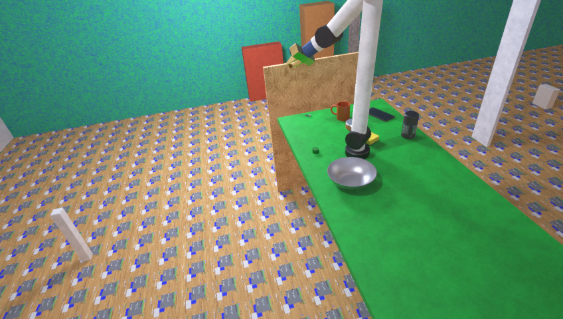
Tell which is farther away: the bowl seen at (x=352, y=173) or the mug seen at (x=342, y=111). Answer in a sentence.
Of the pair the bowl seen at (x=352, y=173) and the mug seen at (x=342, y=111), the one farther out is the mug.
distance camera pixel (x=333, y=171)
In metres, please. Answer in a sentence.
Measured from the camera, pixel (x=333, y=171) is 1.32 m away.
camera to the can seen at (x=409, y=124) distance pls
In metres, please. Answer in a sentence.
From the look of it, the can seen at (x=409, y=124) is 1.47 m from the camera.
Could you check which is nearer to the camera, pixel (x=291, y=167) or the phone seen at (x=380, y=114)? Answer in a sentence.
Between the phone seen at (x=380, y=114) and pixel (x=291, y=167), the nearer to the camera turns out to be the phone seen at (x=380, y=114).
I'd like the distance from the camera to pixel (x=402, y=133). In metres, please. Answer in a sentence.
Pixel (x=402, y=133) appears at a camera distance of 1.53 m.
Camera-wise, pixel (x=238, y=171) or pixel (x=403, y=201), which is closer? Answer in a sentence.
Comparing pixel (x=238, y=171) with pixel (x=403, y=201), the nearer to the camera is pixel (x=403, y=201).
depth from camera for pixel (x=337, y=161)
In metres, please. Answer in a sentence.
The estimated depth of pixel (x=337, y=161) from the camera is 1.34 m.
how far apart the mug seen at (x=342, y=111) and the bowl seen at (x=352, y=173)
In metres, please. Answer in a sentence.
The actual distance between the mug seen at (x=342, y=111) and the bowl seen at (x=352, y=173) is close to 0.47 m.
